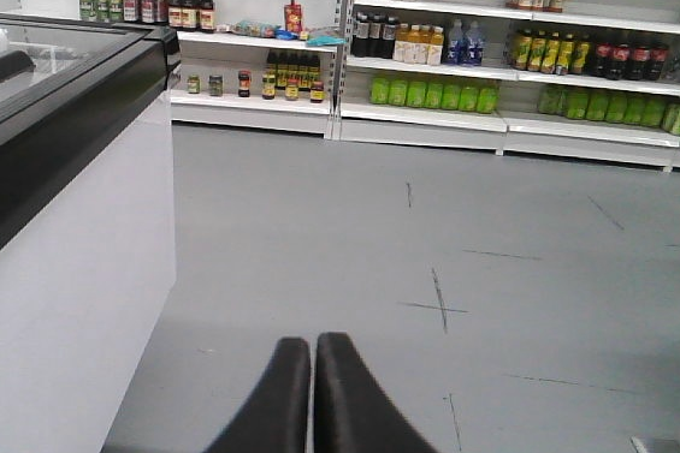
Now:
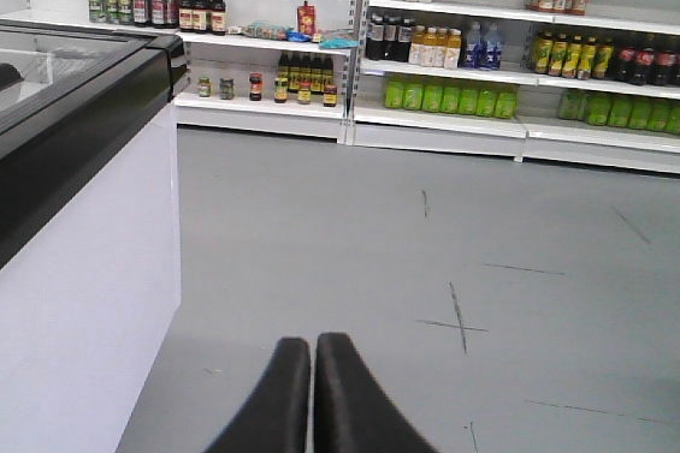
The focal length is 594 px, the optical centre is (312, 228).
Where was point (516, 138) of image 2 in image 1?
[497, 132]
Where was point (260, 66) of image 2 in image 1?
[248, 63]
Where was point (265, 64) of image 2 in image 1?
[253, 61]
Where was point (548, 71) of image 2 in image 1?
[527, 67]
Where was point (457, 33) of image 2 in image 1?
[440, 30]
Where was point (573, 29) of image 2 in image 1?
[551, 26]
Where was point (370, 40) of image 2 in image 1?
[355, 37]
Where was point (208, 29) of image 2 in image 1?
[198, 27]
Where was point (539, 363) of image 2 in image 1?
[515, 340]
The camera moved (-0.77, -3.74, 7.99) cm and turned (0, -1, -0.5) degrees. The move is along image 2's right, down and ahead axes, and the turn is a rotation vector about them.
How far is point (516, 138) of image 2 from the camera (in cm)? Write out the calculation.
Match in image 1: (497, 132)
Lens distortion: small
With the camera's turn undone = (497, 132) rotated by (0, 1, 0.5) degrees = (509, 133)
Shift in x = 509 - 516 = -7 px, too small to triangulate
Depth by eye ≈ 306.6 cm
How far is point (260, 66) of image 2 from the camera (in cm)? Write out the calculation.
Match in image 1: (248, 63)
Lens distortion: small
With the camera's turn undone = (248, 63) rotated by (0, 1, 0.5) degrees = (260, 63)
Shift in y = 63 - 66 = -3 px, too small to triangulate
Depth by eye ≈ 336.4 cm
